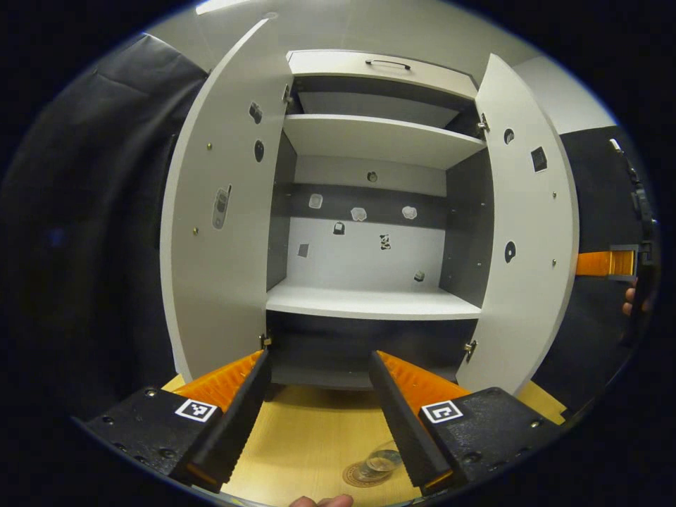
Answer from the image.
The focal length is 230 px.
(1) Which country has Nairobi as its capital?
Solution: Kenya.
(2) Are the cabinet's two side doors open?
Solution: Yes, both are open.
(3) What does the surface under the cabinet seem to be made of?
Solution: Light-coloured wood.
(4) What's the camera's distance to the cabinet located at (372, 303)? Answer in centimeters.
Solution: Depth: 46.5 cm.
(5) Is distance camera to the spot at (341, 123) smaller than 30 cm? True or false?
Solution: False.
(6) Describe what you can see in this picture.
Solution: A wide fisheye view shows a pale cabinet with dark inner panels, standing open on a light wooden surface. Various stickers are on its doors and back panel, and its shelves hold no obvious objects. Black and orange gripper jaws reach in from the bottom, and some fingertips show at the lower edge.
